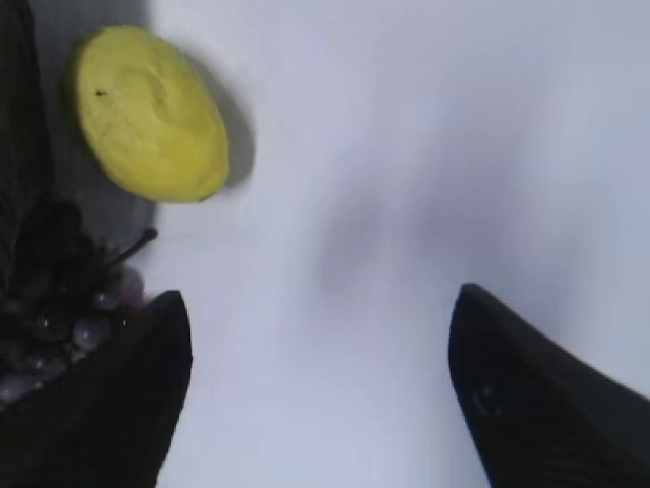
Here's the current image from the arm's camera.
To grasp the lemon @ [150, 114], the gripper must open about 5.2 centimetres.
The estimated depth of the lemon @ [150, 114] from the camera is 19.5 centimetres.
